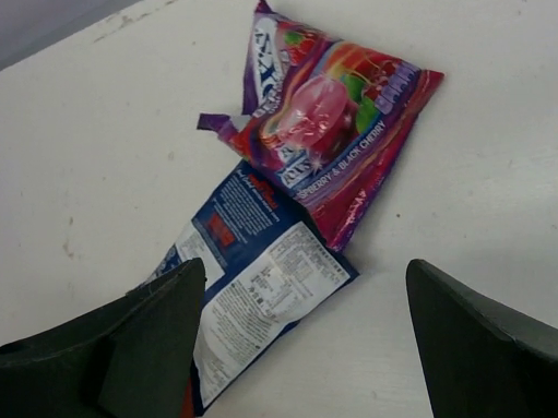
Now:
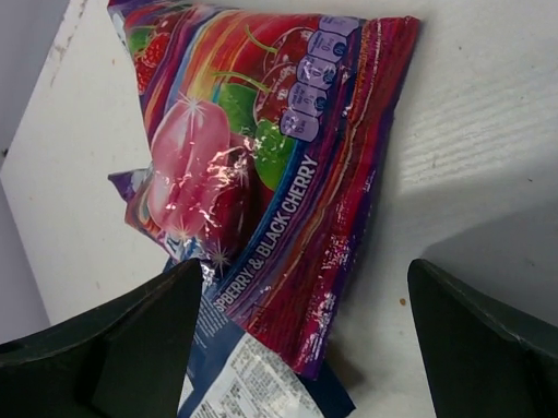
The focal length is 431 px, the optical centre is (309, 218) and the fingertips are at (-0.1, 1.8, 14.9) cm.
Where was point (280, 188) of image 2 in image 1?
[363, 133]
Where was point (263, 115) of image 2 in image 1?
[367, 94]
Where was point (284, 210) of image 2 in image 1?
[360, 146]
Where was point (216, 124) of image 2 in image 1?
[340, 92]
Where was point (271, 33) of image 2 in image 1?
[377, 59]
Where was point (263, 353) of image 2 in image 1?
[299, 243]
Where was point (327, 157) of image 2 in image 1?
[389, 125]
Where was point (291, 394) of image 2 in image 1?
[315, 268]
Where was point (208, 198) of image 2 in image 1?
[323, 128]
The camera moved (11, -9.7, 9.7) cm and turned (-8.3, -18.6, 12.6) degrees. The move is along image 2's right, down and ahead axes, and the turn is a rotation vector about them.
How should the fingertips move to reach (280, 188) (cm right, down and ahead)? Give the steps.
In image 1: (363, 133)
Lens distortion: small
With the camera's turn undone = (363, 133) rotated by (8.3, 18.6, -12.6) degrees = (491, 26)
Parallax in x = 491 − 280 = 211 px
Pixels from centre = 491 − 309 = 182 px
Depth = (focal length × move right − pixels from centre × move ahead) ÷ parallax = (431 × 11 − 182 × 9.7) ÷ 211 = (4741 − 1765.4) ÷ 211 = 2975.6 ÷ 211 = 14.1 cm
Right of the camera = (x − centre x) × depth ÷ focal length = (280 − 309) × 14.1 ÷ 431 = -0.9 cm
Down from the camera = (y − centre y) × depth ÷ focal length = (188 − 218) × 14.1 ÷ 431 = -1.0 cm
From the fingertips = (right, down, depth) − fingertips = (-0.9, -1.0, 14.1) − (-0.1, 1.8, 14.9) = (-0.8, -2.8, -0.8) cm
Between the fingers? no
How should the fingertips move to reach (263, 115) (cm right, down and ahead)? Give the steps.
In image 1: (367, 94)
Lens distortion: small
With the camera's turn undone = (367, 94) rotated by (8.3, 18.6, -12.6) degrees = (487, -21)
Parallax in x = 487 − 263 = 224 px
Pixels from centre = 487 − 309 = 178 px
Depth = (focal length × move right − pixels from centre × move ahead) ÷ parallax = (431 × 11 − 178 × 9.7) ÷ 224 = (4741 − 1726.6) ÷ 224 = 3014.4 ÷ 224 = 13.5 cm
Right of the camera = (x − centre x) × depth ÷ focal length = (263 − 309) × 13.5 ÷ 431 = -1.4 cm
Down from the camera = (y − centre y) × depth ÷ focal length = (115 − 218) × 13.5 ÷ 431 = -3.2 cm
From the fingertips = (right, down, depth) − fingertips = (-1.4, -3.2, 13.5) − (-0.1, 1.8, 14.9) = (-1.3, -5.0, -1.4) cm
Between the fingers? no
